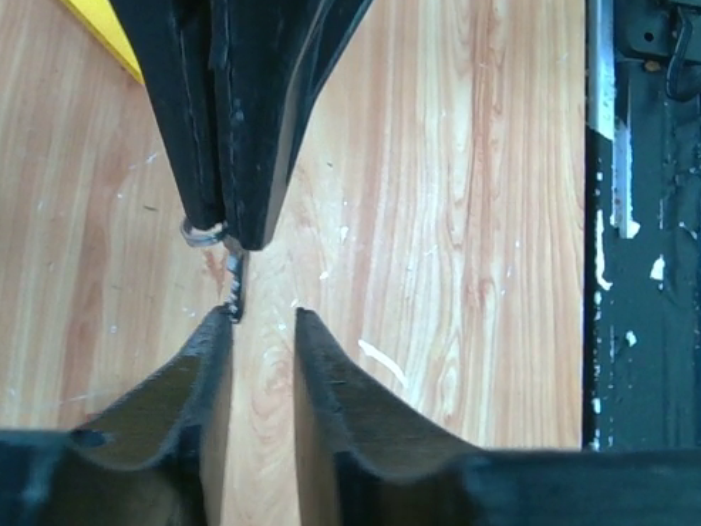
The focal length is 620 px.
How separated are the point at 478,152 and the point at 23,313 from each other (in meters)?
0.260

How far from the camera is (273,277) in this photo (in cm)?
32.1

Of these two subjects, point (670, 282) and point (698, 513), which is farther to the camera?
point (670, 282)

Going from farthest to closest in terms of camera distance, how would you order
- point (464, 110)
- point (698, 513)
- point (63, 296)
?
point (464, 110), point (63, 296), point (698, 513)

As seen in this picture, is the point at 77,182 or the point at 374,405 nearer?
the point at 374,405

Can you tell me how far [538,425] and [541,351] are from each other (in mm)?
39

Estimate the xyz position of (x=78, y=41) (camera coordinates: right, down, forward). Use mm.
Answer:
(-147, -120, 315)

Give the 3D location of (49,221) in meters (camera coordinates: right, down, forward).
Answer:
(-0.155, -0.021, 0.298)

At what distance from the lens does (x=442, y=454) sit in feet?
0.234

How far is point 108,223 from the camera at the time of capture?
30.5 cm

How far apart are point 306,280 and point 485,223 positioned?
0.348 ft

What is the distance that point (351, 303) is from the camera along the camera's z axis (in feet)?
1.079

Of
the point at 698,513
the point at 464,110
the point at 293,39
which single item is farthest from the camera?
the point at 464,110

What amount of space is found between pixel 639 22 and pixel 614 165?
9.1 cm

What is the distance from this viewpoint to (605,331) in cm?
36.0

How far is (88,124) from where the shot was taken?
310 mm

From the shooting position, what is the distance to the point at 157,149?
317 mm

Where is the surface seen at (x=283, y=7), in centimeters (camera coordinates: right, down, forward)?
(-0.8, -3.0, 7.2)

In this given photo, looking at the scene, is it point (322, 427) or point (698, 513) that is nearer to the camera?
point (698, 513)

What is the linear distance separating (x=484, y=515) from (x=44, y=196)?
0.314 meters

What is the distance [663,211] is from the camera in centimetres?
37.9

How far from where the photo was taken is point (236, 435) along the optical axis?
30.5 cm

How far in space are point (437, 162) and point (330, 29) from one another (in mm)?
246
